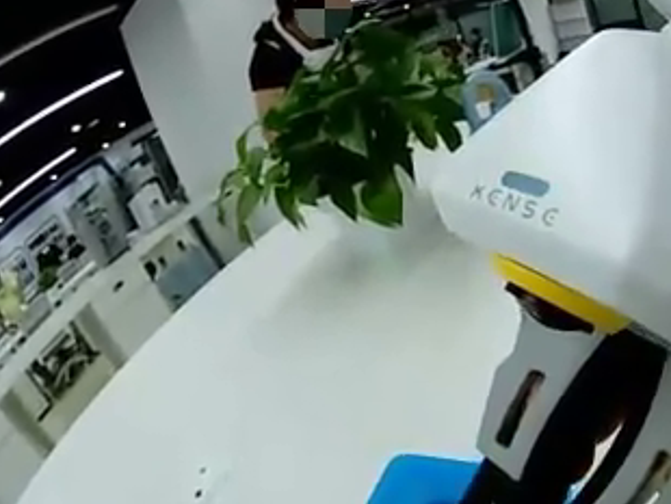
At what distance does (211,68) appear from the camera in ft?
9.035

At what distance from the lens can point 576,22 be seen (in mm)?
4899

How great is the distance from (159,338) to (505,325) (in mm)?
761

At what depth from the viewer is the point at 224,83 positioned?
2826mm

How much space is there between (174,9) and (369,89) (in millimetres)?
2740

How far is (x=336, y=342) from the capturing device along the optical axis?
1.819 feet

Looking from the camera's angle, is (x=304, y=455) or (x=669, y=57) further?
(x=304, y=455)

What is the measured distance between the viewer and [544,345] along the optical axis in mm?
120

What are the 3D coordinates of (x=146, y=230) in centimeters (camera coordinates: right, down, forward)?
(-148.1, -18.8, 330.0)

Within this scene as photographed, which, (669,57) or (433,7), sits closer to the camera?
(669,57)

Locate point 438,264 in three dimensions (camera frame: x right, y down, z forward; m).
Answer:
(0.139, 0.018, 0.606)

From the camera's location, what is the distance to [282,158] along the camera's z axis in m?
0.633

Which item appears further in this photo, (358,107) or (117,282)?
(117,282)

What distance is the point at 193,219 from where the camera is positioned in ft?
12.032

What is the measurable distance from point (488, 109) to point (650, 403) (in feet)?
2.034

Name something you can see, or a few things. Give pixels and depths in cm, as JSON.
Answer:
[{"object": "potted plant", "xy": [347, 128], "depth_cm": 55.2}]

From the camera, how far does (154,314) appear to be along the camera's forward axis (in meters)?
2.505

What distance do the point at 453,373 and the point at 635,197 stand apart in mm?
380
